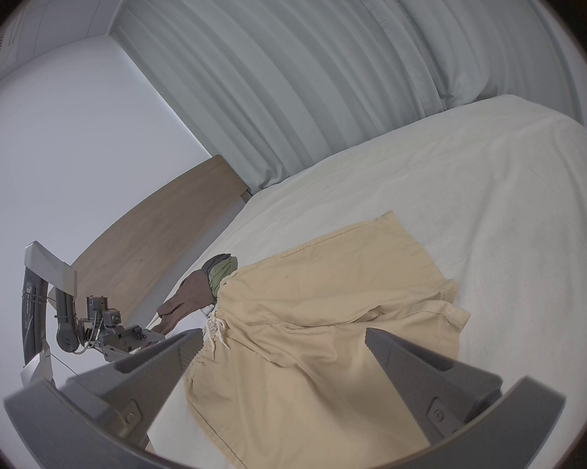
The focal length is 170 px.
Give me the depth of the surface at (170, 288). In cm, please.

82.8 cm

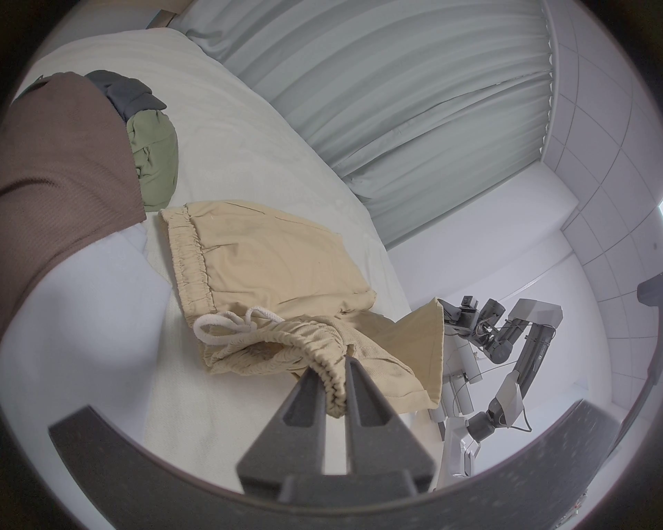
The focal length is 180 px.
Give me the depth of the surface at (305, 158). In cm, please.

74.6 cm

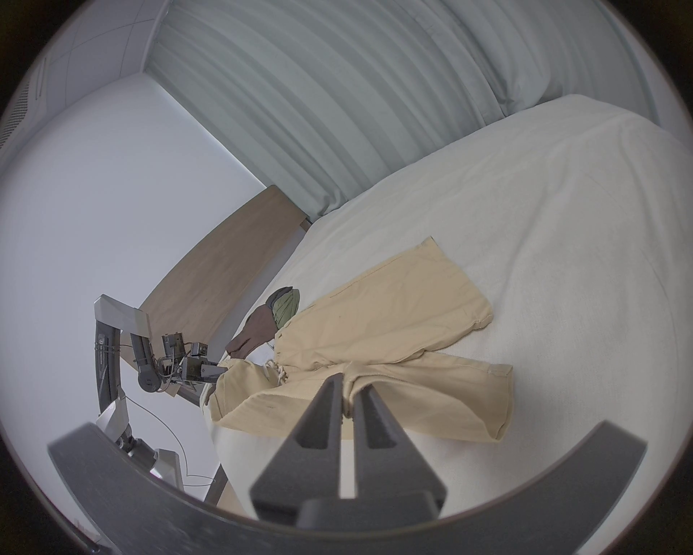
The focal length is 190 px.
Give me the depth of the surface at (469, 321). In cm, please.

18.5 cm

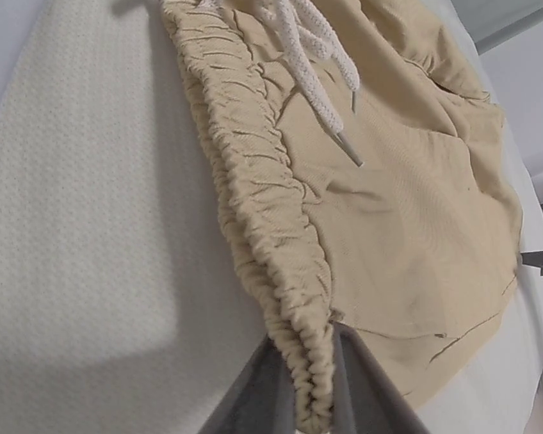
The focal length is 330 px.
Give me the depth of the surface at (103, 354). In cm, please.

7.4 cm

